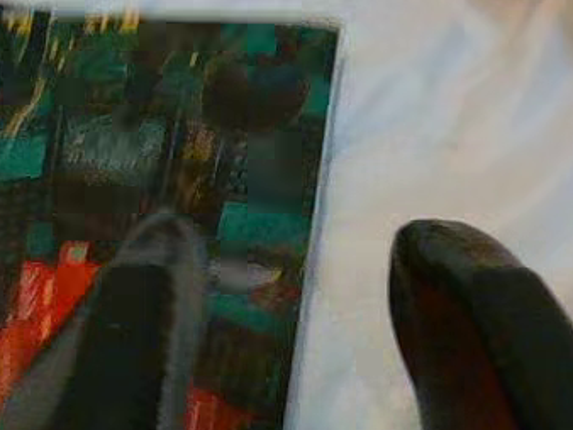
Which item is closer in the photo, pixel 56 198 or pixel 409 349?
pixel 409 349

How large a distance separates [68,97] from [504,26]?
134mm

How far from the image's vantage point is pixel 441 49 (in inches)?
8.32

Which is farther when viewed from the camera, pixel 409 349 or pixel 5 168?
pixel 5 168

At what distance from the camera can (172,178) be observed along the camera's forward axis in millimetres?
169

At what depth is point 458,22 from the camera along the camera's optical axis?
21.9 cm

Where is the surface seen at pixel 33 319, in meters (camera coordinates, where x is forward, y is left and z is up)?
(0.149, 0.056, -0.023)

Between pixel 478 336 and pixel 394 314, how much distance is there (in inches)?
1.72

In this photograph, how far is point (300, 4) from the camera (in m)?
0.230

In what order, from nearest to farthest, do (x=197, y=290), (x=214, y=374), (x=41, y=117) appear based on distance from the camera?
(x=197, y=290)
(x=214, y=374)
(x=41, y=117)

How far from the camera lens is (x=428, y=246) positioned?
9.1cm

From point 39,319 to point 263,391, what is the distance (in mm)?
52

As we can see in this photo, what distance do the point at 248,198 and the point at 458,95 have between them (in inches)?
2.87

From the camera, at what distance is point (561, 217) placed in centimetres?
16.8

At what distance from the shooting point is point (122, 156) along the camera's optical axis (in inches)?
6.83

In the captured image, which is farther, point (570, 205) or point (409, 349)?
point (570, 205)

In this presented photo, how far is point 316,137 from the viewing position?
175 mm

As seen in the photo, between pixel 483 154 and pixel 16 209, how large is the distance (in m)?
0.121

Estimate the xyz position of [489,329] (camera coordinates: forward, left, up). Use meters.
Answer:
(0.071, -0.020, -0.012)

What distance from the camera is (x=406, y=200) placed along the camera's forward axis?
0.572 ft

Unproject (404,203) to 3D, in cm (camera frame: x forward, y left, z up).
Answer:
(17.4, -2.9, 0.3)

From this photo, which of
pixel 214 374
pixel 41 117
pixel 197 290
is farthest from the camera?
pixel 41 117

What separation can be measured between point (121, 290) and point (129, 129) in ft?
0.365
